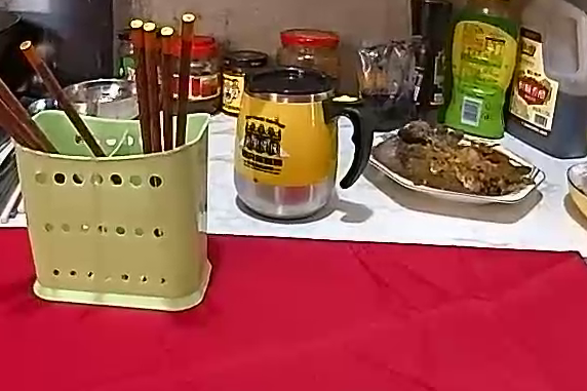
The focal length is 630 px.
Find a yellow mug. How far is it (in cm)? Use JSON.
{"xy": [288, 112], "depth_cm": 56.4}
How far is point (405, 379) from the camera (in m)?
0.426
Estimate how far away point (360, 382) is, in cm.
42.2
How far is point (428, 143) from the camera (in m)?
0.735
